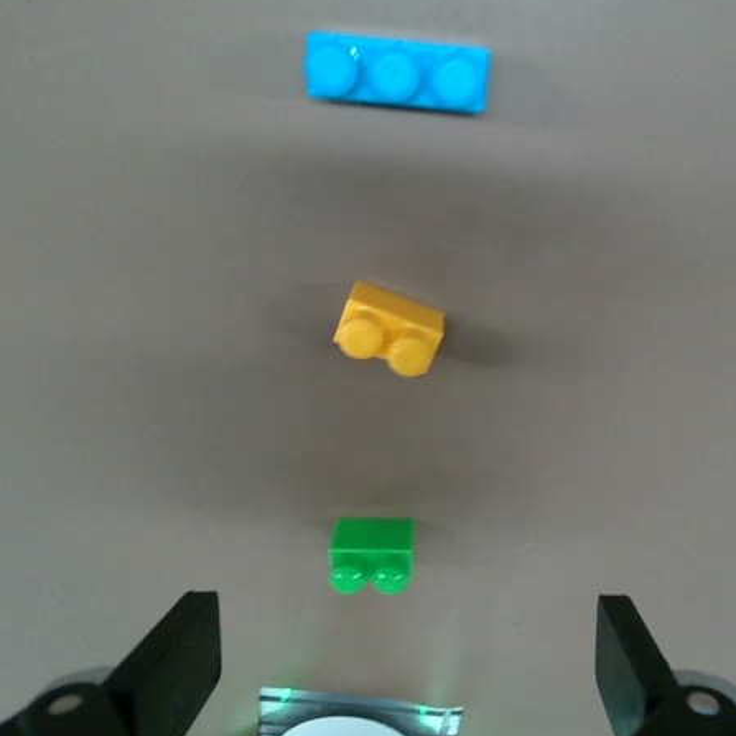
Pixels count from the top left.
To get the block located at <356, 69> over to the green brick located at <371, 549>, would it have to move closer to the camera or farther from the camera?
farther

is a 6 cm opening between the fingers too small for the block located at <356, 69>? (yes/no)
no

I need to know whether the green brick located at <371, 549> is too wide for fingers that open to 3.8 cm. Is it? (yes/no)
yes

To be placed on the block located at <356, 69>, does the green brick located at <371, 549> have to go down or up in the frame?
up

